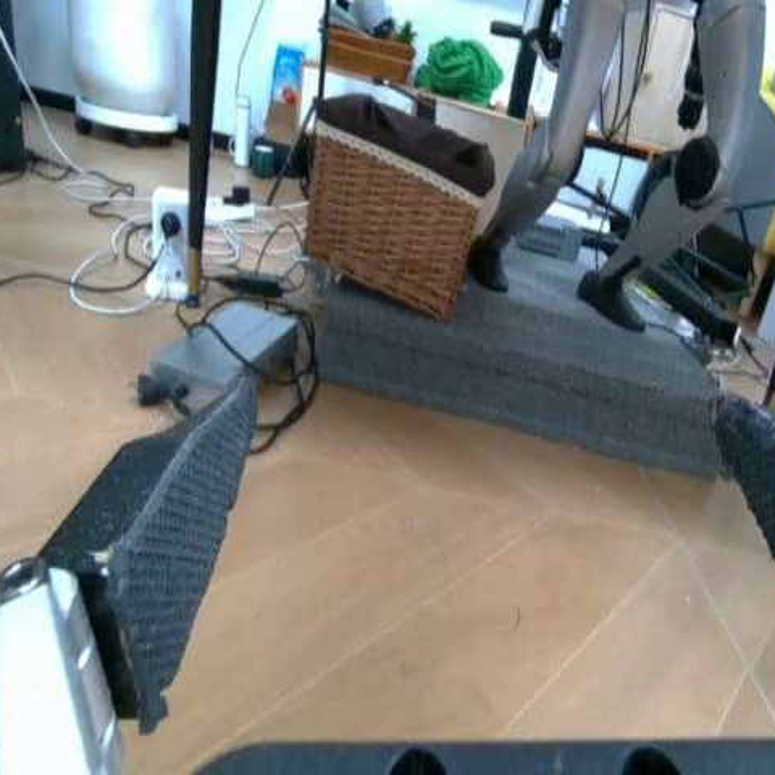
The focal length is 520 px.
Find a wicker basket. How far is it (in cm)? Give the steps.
Pixel: (389, 225)
Edge pixels: (313, 188), (465, 259)
Apparent span = √((465 − 313)² + (259 − 188)²) = 168 px
Real span ≈ 28.5 cm
Distance = focal length × real span / apparent span = 520 × 28.5 / 168 = 88.2 cm
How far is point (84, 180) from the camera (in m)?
1.638
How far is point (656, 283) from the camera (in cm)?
155.5
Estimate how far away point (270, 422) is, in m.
0.812
